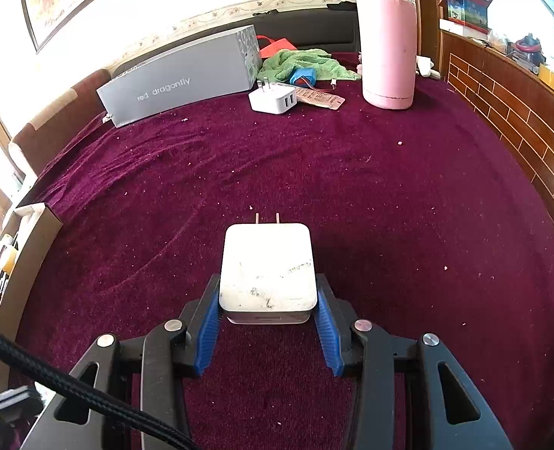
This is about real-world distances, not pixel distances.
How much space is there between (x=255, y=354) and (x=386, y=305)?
74mm

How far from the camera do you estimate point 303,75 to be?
0.273 m

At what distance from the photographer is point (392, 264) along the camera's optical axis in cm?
12.6

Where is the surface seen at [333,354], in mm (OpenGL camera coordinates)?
(20, -45, -72)

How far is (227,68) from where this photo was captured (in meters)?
0.281

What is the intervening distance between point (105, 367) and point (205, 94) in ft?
1.210

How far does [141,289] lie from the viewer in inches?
5.53

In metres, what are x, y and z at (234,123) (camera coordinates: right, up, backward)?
(-0.049, 0.119, -0.256)

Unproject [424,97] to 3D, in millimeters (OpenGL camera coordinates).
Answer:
(202, 171, -237)

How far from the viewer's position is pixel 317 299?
101mm

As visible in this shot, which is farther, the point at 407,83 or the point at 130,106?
the point at 130,106

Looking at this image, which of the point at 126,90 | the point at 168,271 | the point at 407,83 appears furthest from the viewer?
the point at 126,90

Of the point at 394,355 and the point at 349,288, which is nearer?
the point at 394,355

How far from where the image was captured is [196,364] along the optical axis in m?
0.063

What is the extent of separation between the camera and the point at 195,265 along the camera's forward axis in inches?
5.77

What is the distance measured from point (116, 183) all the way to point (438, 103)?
41.9 cm

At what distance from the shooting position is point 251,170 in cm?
19.6

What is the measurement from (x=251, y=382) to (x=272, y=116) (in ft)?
0.845

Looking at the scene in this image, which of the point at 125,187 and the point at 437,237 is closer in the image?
the point at 437,237

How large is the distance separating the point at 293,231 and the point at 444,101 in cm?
29.5

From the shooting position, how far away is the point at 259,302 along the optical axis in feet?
0.324

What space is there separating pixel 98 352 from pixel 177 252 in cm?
10.5

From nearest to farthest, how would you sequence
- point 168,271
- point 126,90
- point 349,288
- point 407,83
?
1. point 349,288
2. point 168,271
3. point 407,83
4. point 126,90
